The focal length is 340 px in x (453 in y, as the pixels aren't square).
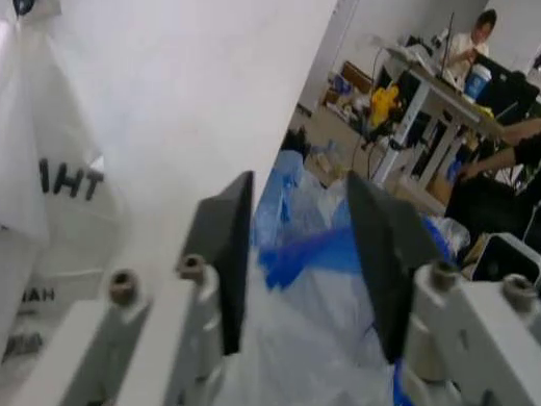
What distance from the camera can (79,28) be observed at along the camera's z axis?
330 mm

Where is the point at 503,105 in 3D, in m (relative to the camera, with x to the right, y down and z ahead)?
(1.989, -0.622, 2.792)

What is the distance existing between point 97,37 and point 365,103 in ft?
13.978

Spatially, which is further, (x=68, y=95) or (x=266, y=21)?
(x=266, y=21)

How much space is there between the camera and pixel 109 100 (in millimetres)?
391

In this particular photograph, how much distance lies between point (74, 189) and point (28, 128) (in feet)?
0.279

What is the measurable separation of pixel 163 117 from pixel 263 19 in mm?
199

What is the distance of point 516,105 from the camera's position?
9.003 ft

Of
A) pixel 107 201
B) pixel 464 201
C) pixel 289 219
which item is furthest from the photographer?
pixel 464 201

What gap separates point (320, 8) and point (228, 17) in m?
0.244

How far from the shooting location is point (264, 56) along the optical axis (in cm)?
57.2

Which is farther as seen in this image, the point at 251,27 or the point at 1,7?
the point at 251,27

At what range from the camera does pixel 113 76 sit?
0.381 metres

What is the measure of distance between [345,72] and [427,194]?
84.03 inches

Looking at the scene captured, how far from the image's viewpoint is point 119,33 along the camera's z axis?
36.2cm

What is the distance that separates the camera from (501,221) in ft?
5.272

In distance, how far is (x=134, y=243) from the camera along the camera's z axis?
52.9 cm

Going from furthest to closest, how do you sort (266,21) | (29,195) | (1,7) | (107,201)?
(266,21), (107,201), (29,195), (1,7)

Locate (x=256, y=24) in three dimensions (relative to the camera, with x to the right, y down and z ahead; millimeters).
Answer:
(-21, -209, 520)

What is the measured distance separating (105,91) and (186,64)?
0.368ft

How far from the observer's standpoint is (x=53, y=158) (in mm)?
360

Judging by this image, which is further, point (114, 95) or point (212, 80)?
point (212, 80)

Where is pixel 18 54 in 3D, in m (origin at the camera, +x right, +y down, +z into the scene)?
(-0.218, -0.096, 0.290)
